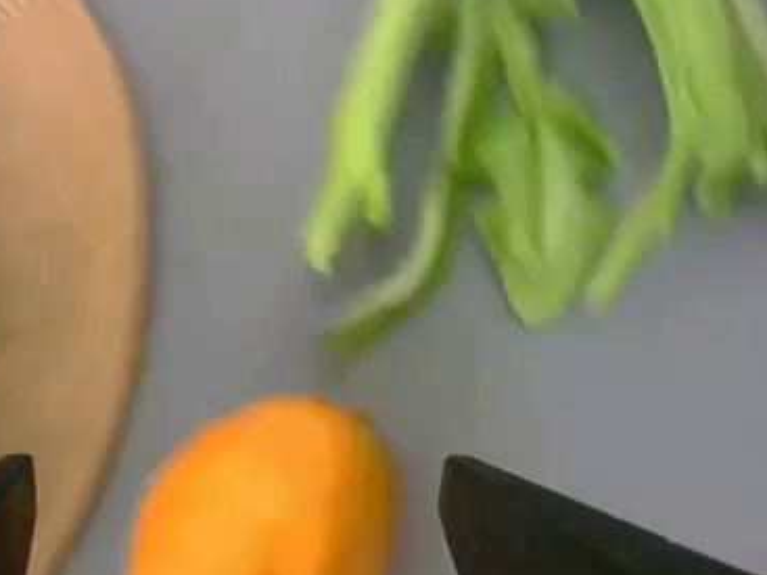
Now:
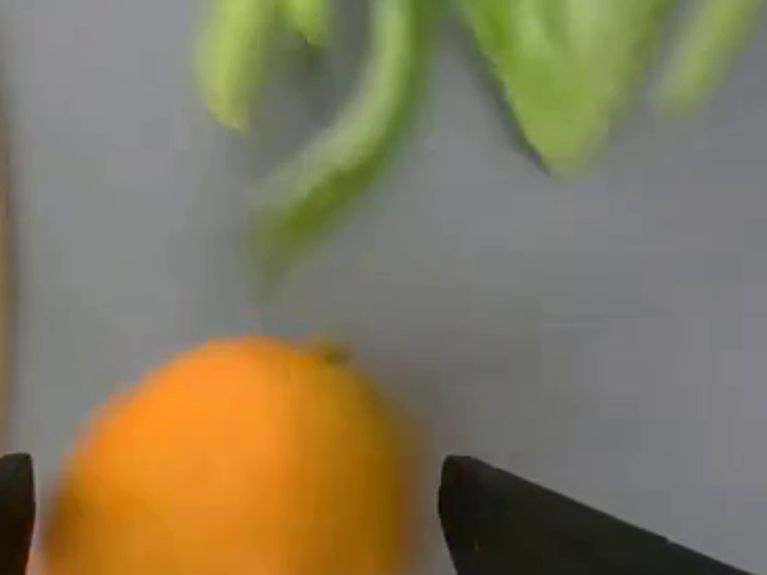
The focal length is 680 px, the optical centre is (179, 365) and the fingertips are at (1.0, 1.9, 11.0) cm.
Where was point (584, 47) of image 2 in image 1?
[551, 256]
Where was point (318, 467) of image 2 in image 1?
[352, 488]
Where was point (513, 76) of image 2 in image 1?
[504, 267]
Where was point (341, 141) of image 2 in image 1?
[389, 289]
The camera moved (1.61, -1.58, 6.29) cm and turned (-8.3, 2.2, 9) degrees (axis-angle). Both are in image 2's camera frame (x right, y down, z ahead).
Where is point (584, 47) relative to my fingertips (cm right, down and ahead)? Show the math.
Same point in image 1: (551, 256)
Lens distortion: small
With the camera's turn undone = (551, 256) rotated by (8.3, -2.2, -9) degrees = (502, 98)
Disparity in x = 502 − 584 = -82 px
Pixels from centre = 502 − 179 = 323 px
Depth = (focal length × move right − pixels from centre × move ahead) ÷ disparity = (680 × 1.61 − 323 × 6.29) ÷ (-82) = (1094.8 − 2031.67) ÷ (-82) = -936.87 ÷ (-82) = 11.4 cm
Right of the camera = (x − centre x) × depth ÷ focal length = (584 − 179) × 11.4 ÷ 680 = 6.8 cm
Down from the camera = (y − centre y) × depth ÷ focal length = (47 − 365) × 11.4 ÷ 680 = -5.3 cm
From the fingertips = (right, down, depth) − fingertips = (6.8, -5.3, 11.4) − (1.0, 1.9, 11.0) = (5.8, -7.2, 0.4) cm
If I closed now, would that point be between the fingertips? no
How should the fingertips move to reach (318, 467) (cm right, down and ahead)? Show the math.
Same point in image 1: (352, 488)
Lens distortion: small
With the camera's turn undone = (352, 488) rotated by (8.3, -2.2, -9) degrees = (332, 362)
Disparity in y = 362 − 467 = -105 px
Pixels from centre = 362 − 365 = -3 px
Depth = (focal length × move down − pixels from centre × move ahead) ÷ disparity = (680 × (-1.58) − (-3) × 6.29) ÷ (-105) = (-1074.4 − (-18.87)) ÷ (-105) = -1055.53 ÷ (-105) = 10.1 cm
Right of the camera = (x − centre x) × depth ÷ focal length = (318 − 179) × 10.1 ÷ 680 = 2.1 cm
Down from the camera = (y − centre y) × depth ÷ focal length = (467 − 365) × 10.1 ÷ 680 = 1.5 cm
From the fingertips = (right, down, depth) − fingertips = (2.1, 1.5, 10.1) − (1.0, 1.9, 11.0) = (1.1, -0.4, -0.9) cm
If I closed now, would that point be between the fingertips? yes
